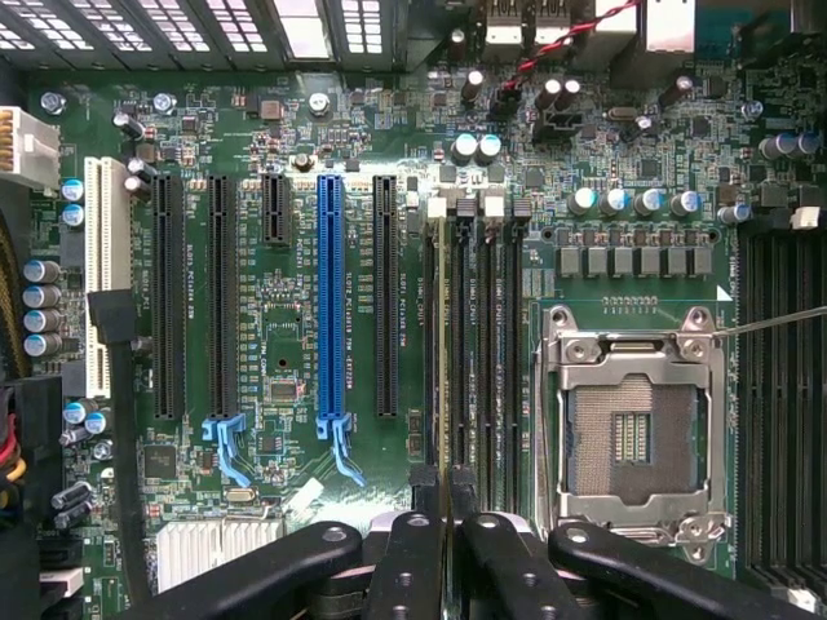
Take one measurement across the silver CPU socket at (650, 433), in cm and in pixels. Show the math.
Real size: about 7.3 cm
Endpoints: (541, 436), (723, 432)
Size in the image = sqrt((723 - 541)^2 + (436 - 432)^2) = 182 px
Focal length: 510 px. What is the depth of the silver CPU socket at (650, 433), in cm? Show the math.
Distance from the camera = focal length * real size / size in the image = 510 * 7.3 / 182 = 20.5 cm
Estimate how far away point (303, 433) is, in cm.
19.5
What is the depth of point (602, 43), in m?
0.178
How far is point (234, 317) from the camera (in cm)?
19.4
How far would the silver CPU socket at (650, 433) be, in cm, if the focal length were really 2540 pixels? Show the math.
Distance from the camera = focal length * real size / size in the image = 2540 * 7.3 / 182 = 101.9 cm
